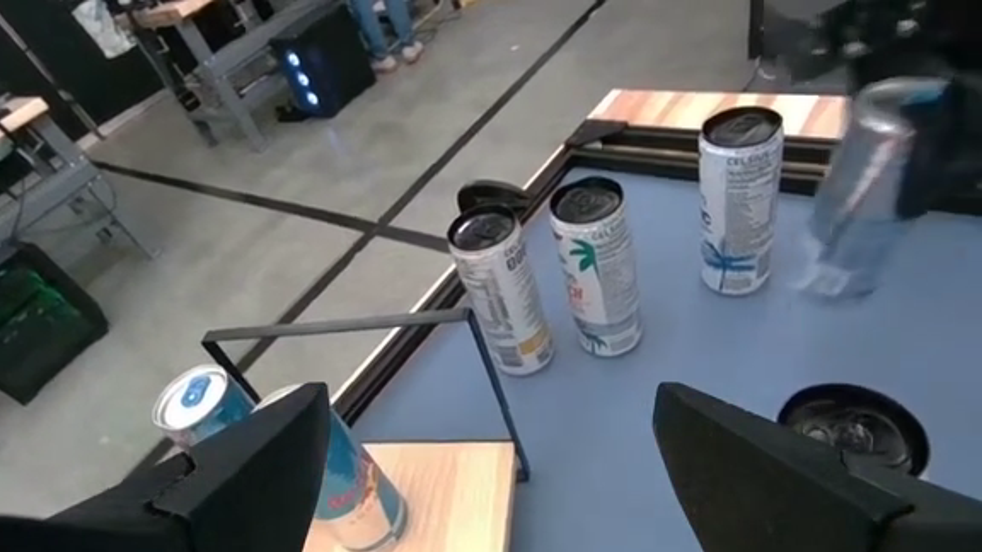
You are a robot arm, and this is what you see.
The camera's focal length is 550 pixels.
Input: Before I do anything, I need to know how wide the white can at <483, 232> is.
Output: Best guess: 5.1 centimeters.
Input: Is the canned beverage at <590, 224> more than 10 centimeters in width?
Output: no
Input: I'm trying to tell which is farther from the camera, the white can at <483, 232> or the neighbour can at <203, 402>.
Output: Farther: the white can
